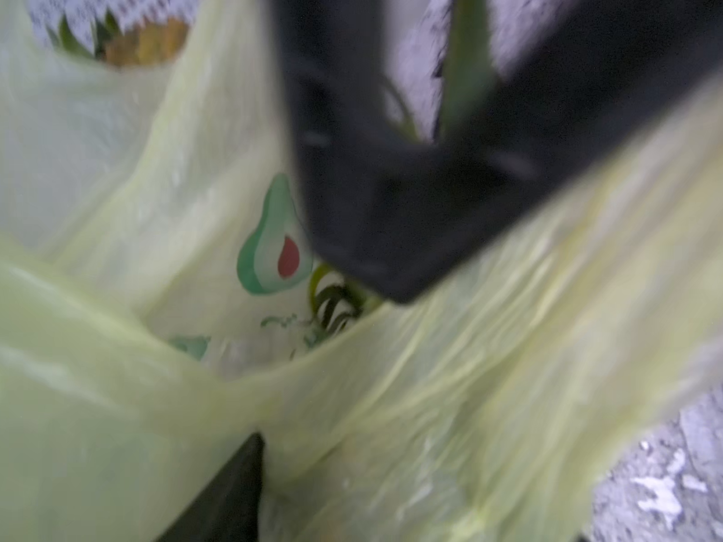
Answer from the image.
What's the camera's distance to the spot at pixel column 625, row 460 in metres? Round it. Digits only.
0.11
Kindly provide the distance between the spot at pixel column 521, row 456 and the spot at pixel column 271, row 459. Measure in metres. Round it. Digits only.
0.08
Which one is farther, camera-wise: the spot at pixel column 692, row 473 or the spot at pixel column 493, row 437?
spot at pixel column 692, row 473
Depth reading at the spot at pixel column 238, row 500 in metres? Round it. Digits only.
0.08
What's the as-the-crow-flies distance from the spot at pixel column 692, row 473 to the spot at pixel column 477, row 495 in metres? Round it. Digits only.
0.11
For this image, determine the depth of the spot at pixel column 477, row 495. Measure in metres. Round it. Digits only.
0.09
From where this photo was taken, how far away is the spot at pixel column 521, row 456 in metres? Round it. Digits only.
0.10
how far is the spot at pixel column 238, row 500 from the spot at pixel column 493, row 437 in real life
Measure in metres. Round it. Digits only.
0.08
